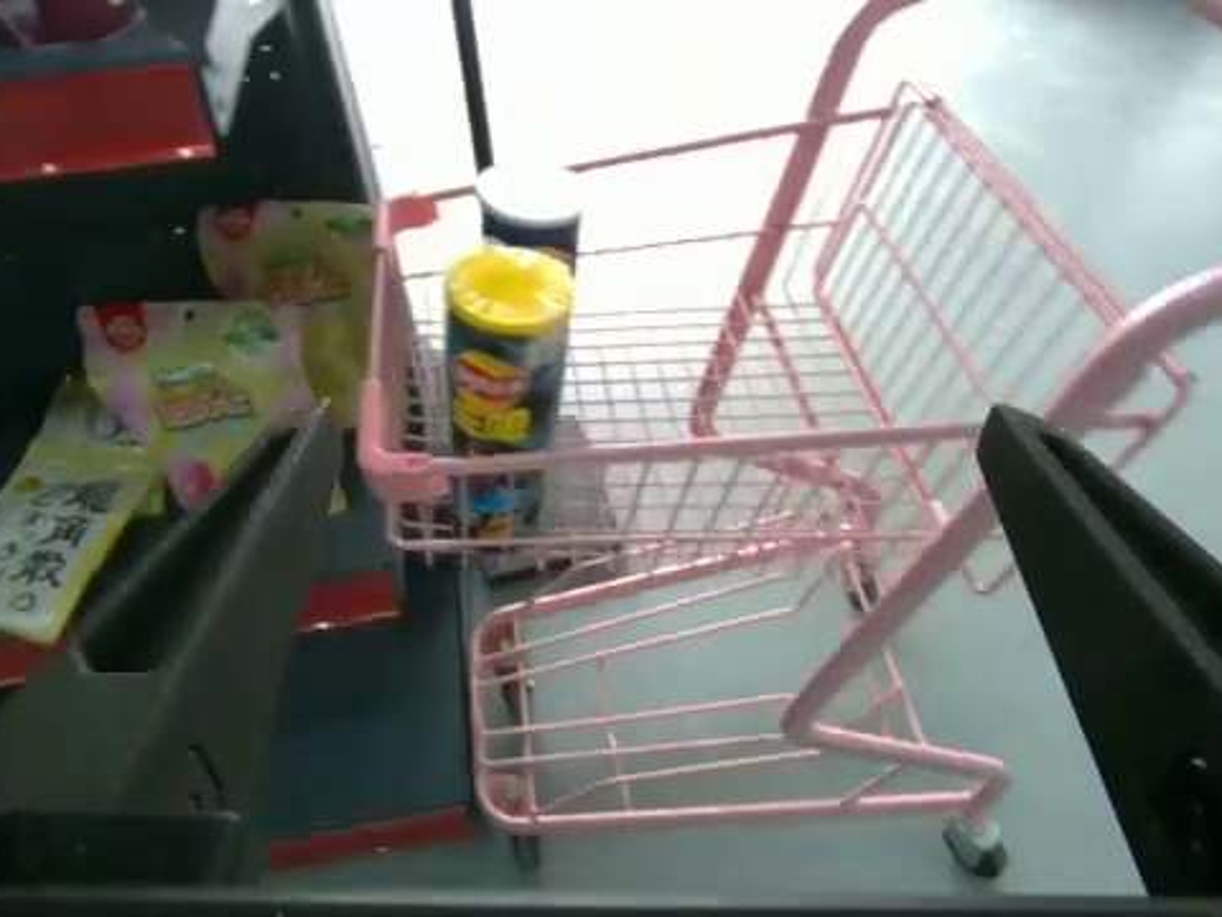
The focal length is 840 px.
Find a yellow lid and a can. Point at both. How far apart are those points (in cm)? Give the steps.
Yellow lid: pixel (507, 281), depth: about 44.3 cm
Can: pixel (525, 192), depth: about 51.5 cm
Offset in the image plane: about 7.0 cm
Depth offset = 51.5 - 44.3 = 7.2 cm
Distance = sqrt(offset in the image plane^2 + depth offset^2) = sqrt(7.0^2 + 7.2^2) = 10.0 cm
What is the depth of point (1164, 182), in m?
2.140
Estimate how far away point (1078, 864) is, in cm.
104.9
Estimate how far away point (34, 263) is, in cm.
75.1
